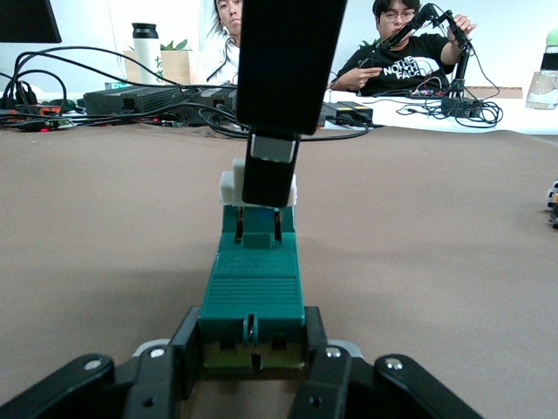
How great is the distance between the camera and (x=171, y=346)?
12.2 cm

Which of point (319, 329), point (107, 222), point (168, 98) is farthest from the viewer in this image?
point (168, 98)

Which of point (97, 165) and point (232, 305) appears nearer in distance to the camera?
point (232, 305)

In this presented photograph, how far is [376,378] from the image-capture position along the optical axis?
0.358 ft

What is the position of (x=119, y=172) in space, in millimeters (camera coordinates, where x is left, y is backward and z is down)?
(189, -391, -47)

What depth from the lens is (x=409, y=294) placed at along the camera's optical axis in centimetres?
19.3

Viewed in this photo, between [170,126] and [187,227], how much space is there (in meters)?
0.422

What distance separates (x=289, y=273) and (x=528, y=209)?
0.263 metres

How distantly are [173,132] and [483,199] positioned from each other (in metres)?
0.485

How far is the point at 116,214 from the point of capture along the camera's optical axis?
288mm

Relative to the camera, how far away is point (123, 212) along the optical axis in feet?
0.957

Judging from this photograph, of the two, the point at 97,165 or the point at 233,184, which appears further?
the point at 97,165

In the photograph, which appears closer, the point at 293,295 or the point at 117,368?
the point at 117,368

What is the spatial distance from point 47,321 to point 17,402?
0.096 metres

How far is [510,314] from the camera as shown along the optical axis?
0.585 feet

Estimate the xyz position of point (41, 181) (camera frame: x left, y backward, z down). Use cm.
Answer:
(25.9, -36.1, -3.5)

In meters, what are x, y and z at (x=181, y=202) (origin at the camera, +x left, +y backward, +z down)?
(0.092, -0.312, -0.010)

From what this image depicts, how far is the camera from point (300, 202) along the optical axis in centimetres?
31.5

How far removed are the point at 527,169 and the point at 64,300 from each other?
1.604 ft

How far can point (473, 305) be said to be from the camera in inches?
7.24

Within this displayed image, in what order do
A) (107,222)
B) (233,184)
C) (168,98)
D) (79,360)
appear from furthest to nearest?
1. (168,98)
2. (107,222)
3. (233,184)
4. (79,360)

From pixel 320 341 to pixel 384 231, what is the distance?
6.10 inches

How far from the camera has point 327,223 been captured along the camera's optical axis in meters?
0.276
